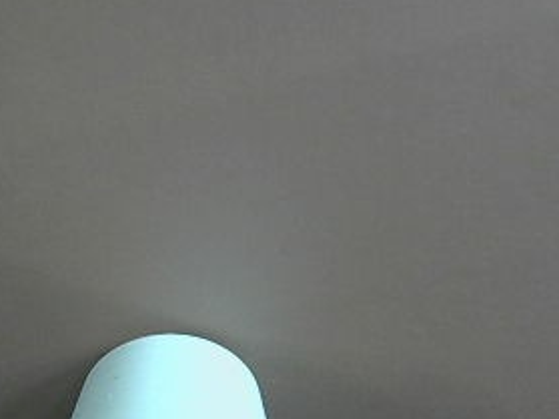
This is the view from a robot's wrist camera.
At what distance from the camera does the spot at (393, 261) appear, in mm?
about 280 mm
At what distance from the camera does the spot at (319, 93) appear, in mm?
about 248 mm
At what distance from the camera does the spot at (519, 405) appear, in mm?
about 315 mm
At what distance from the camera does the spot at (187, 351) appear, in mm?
about 280 mm
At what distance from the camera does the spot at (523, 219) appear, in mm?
about 274 mm
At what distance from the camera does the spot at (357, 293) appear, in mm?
about 286 mm
